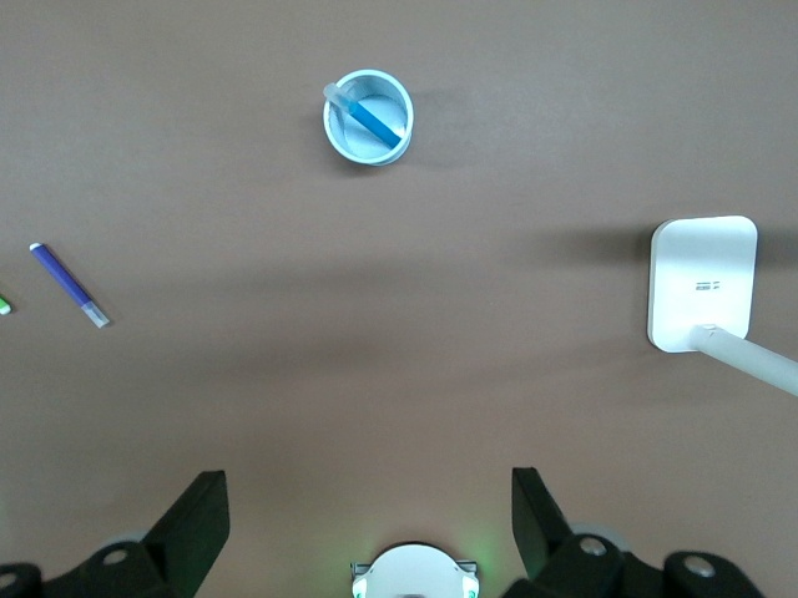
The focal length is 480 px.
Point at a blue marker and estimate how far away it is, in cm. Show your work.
Pixel: (40, 249)
Opposite edges: (34, 244), (104, 325)
Size in pixels = sqrt((104 - 34)^2 + (325 - 244)^2) = 107 px
Actual size ≈ 13.1 cm
Distance from the camera = focal length * actual size / size in pixels = 480 * 13.1 / 107 = 58.8 cm
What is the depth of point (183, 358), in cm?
65.1
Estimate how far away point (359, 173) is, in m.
0.587
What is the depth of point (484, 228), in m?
0.597
